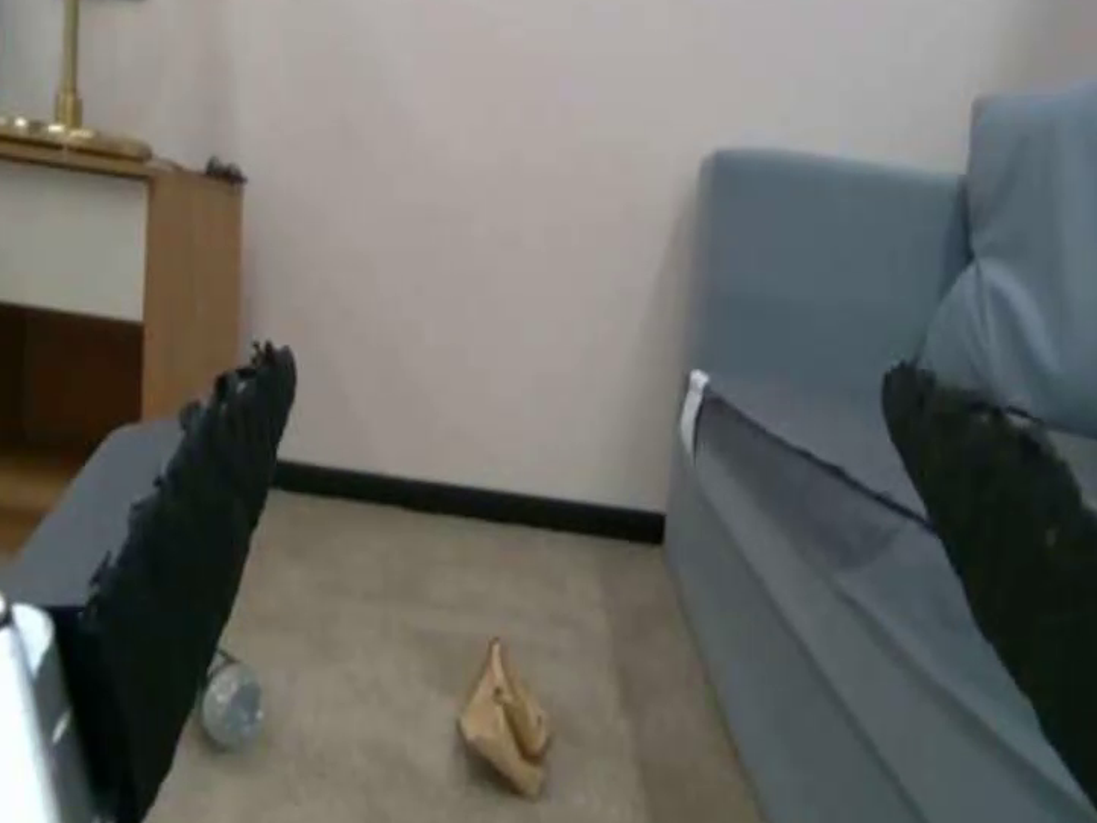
the paper, width
Reply in plain English.
Approximately 9.5 cm.
What is the distance between the camera and the paper? Reply in plain English.
Its depth is about 78.0 cm.
